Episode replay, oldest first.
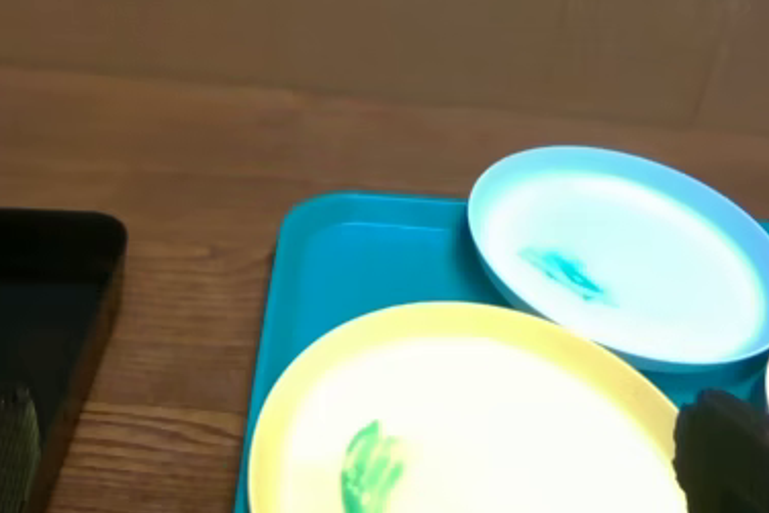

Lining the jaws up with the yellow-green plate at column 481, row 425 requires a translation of 5.4 cm right and 15.6 cm down.
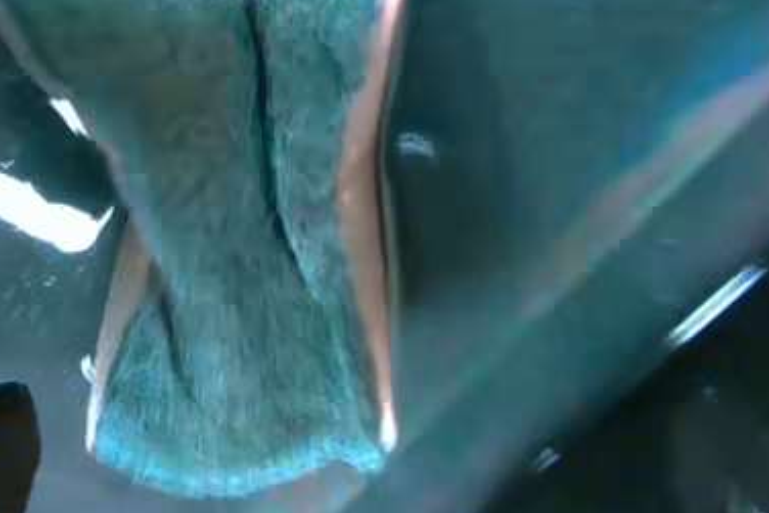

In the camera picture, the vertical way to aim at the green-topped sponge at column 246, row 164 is up.
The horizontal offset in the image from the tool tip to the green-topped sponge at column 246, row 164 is 1.5 cm left.
